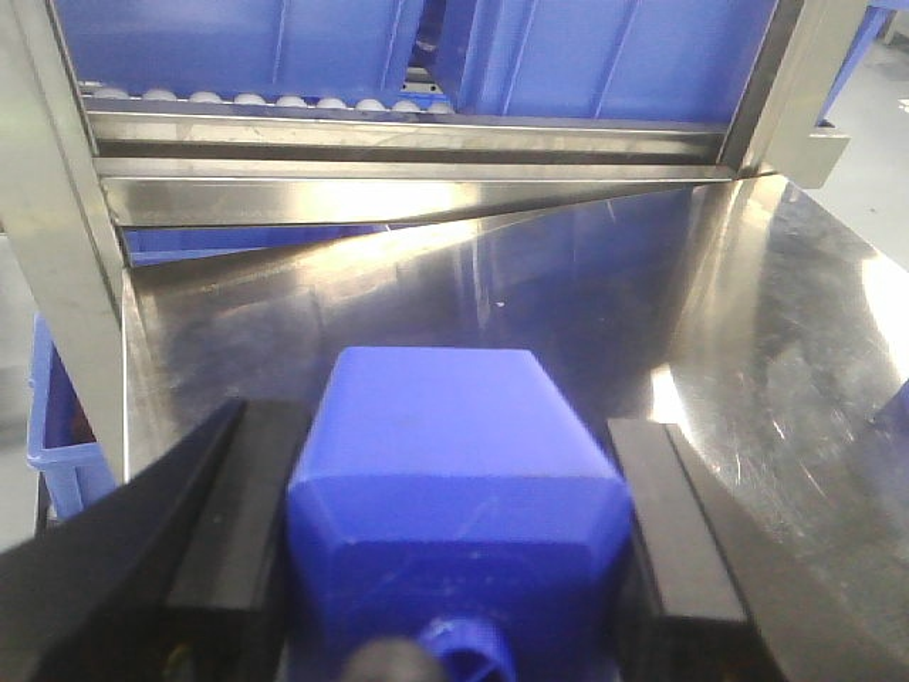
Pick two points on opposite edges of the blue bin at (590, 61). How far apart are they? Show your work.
Actual span ~ 29.3 cm
Edges: (433, 61), (754, 61)
Span in pixels = 754 - 433 = 321 px
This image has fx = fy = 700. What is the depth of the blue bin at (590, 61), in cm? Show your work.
Depth = focal length * actual span / span in pixels = 700 * 29.3 / 321 = 63.9 cm
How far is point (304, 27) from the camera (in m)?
0.57
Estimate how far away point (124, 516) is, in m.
0.08
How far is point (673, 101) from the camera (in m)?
0.69
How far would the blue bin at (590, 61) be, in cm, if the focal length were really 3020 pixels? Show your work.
Depth = focal length * actual span / span in pixels = 3020 * 29.3 / 321 = 275.7 cm
